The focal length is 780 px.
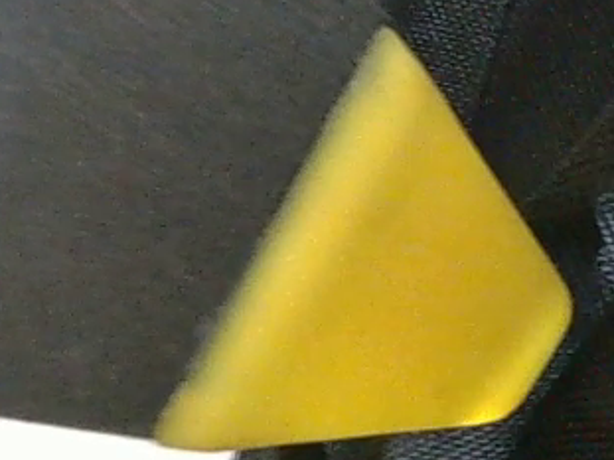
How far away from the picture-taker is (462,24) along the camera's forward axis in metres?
0.121

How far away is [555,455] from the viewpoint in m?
0.093

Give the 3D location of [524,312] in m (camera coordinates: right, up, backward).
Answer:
(0.020, -0.008, -0.072)

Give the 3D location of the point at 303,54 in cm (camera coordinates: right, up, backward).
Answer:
(0.0, 1.2, -5.5)

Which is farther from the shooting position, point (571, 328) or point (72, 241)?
point (571, 328)

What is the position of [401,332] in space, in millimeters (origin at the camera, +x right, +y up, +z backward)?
(8, -8, -63)

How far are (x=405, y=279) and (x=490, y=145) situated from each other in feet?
0.199

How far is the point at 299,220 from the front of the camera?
5.6 centimetres

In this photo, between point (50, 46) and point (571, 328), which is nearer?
point (50, 46)

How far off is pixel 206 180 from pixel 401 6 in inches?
3.18

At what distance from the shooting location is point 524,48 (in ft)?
0.378

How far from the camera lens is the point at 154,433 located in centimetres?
6.0

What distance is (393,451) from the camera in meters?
0.096

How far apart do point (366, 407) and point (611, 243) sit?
1.49 inches

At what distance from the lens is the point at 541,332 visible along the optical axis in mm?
76

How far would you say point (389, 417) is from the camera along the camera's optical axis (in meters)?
0.068

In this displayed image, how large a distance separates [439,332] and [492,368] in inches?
0.41

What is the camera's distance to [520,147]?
11.2 cm

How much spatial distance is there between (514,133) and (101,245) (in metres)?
0.074
